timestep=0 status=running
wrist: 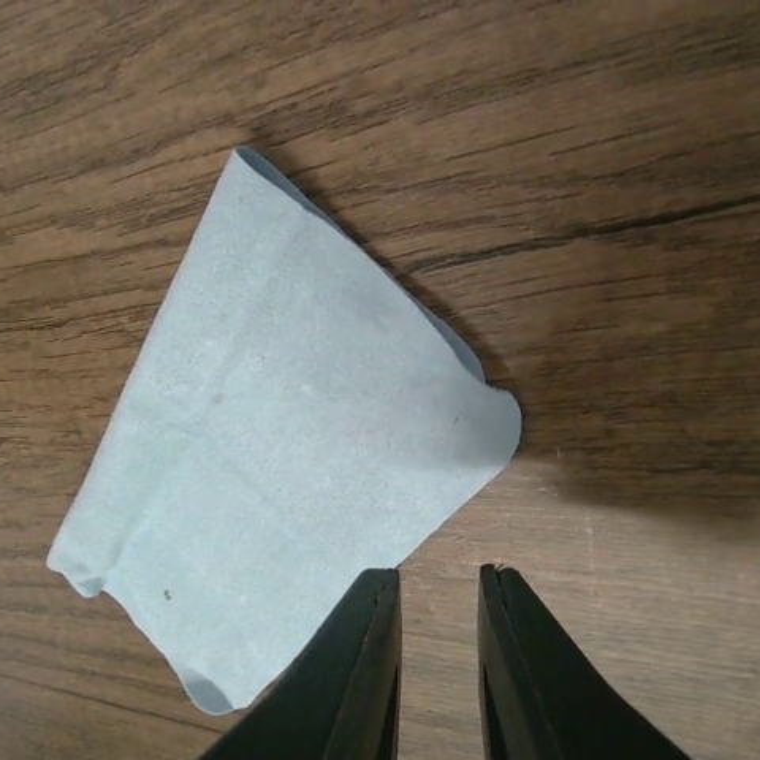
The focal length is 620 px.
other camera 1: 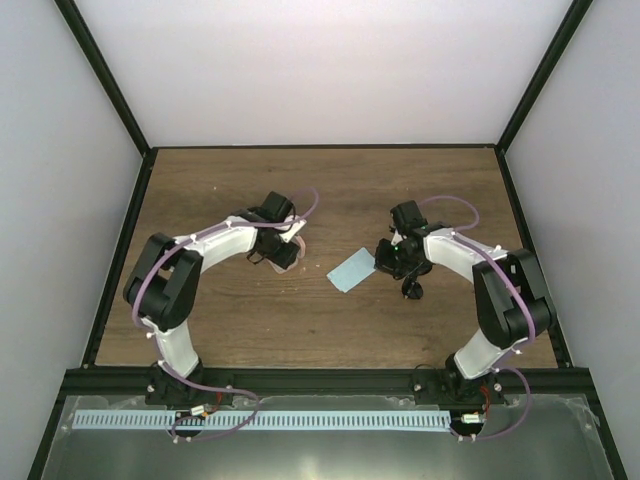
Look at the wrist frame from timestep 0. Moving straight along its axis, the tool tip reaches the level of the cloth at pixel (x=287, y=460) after 4.1 cm.
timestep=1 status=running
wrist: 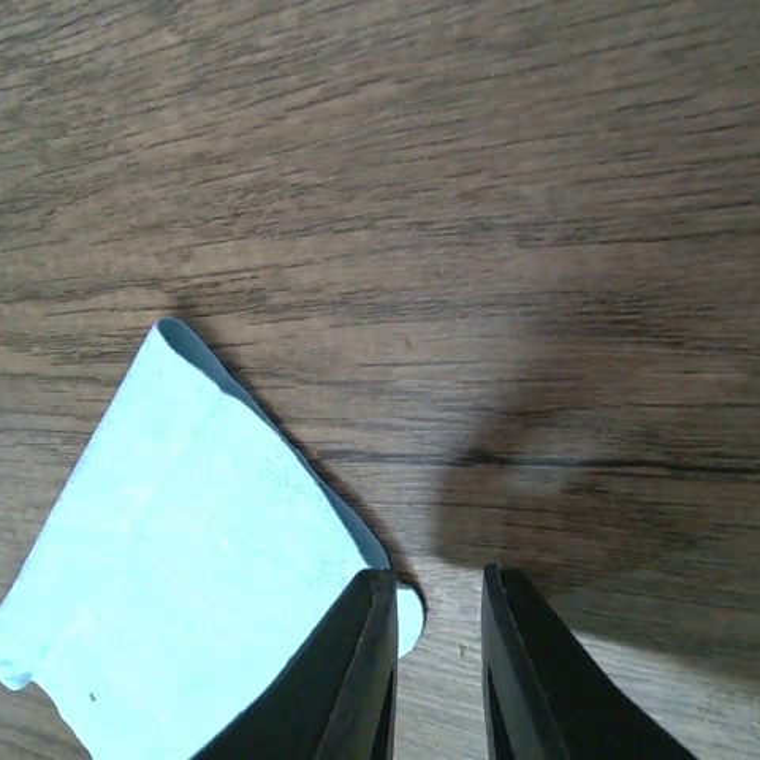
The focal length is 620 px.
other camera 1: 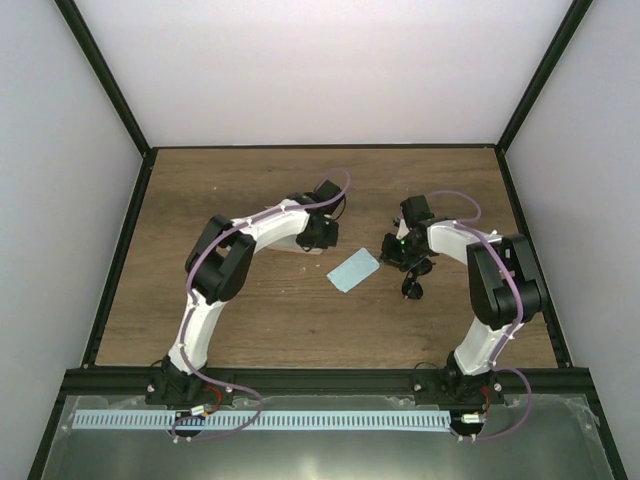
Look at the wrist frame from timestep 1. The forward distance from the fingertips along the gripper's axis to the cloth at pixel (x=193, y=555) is 2.8 cm.
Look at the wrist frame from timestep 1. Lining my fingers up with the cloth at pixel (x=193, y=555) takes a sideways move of 5.1 cm left.
